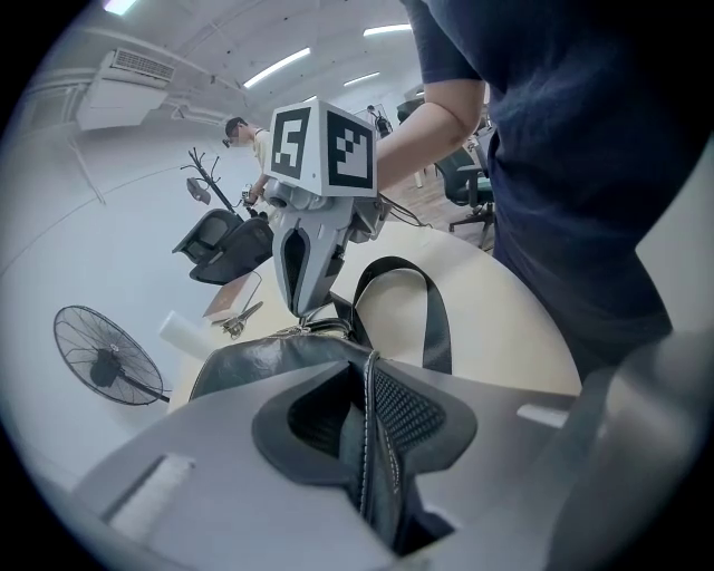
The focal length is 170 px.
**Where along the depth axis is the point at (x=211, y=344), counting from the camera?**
398 millimeters

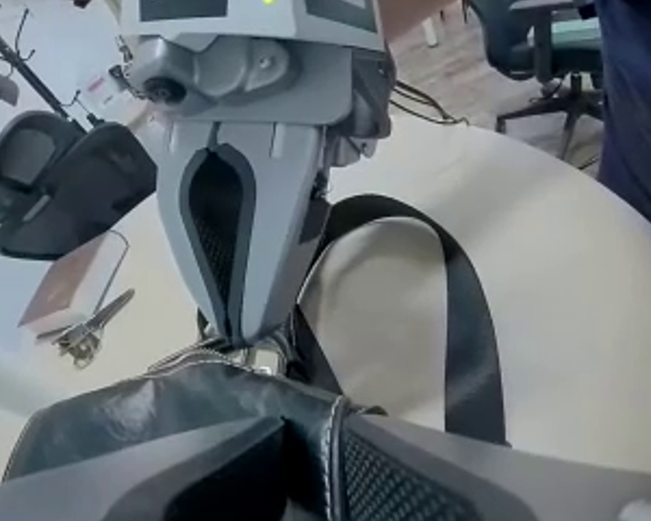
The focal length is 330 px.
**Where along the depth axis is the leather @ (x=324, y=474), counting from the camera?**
99 millimeters

